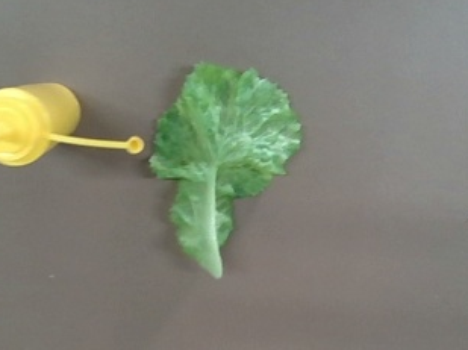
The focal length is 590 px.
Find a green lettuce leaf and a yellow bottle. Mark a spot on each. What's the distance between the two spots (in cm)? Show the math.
Green lettuce leaf: pixel (227, 135), depth ≈ 48.2 cm
Yellow bottle: pixel (18, 120), depth ≈ 35.1 cm
Gap across the image ≈ 14.3 cm
Depth gap = 48.2 − 35.1 = 13.1 cm
Straight-line distance = √(gap across the image² + depth gap²) = √(14.3² + 13.1²) = 19.4 cm
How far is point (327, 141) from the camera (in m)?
0.50
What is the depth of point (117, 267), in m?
0.54
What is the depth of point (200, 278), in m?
0.54
